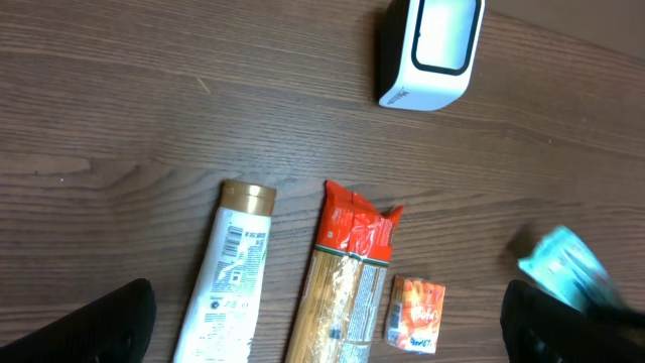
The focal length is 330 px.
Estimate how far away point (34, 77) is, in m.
0.28
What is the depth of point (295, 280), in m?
0.34
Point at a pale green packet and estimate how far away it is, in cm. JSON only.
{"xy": [556, 266], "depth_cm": 38.7}
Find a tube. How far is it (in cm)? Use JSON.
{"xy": [220, 321], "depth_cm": 28.5}
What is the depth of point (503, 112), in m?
0.45
